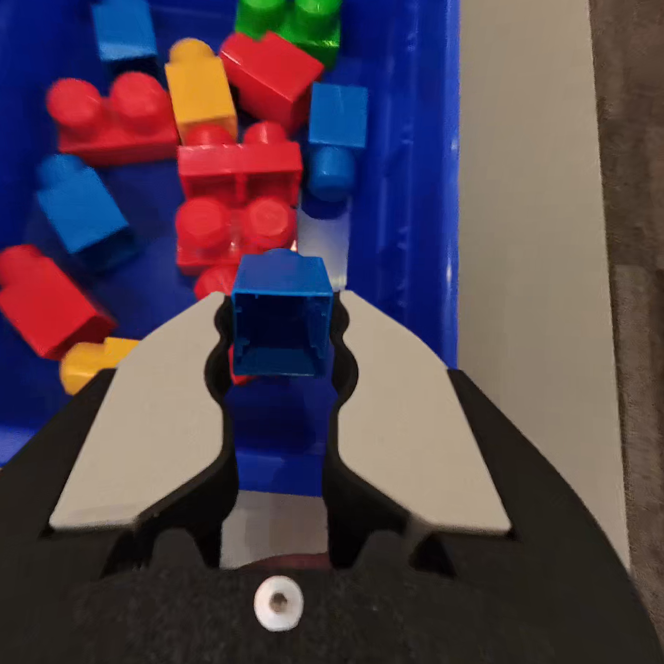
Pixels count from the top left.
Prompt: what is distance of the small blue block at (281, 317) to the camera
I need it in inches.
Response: about 6 inches

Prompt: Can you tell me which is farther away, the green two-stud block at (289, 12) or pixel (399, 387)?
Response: the green two-stud block at (289, 12)

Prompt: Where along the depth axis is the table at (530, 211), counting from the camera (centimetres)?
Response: about 27 centimetres

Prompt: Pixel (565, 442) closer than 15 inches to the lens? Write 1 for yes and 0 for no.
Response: 1

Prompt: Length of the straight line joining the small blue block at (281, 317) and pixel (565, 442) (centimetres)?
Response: about 19 centimetres

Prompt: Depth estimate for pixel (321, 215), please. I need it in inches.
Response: about 9 inches

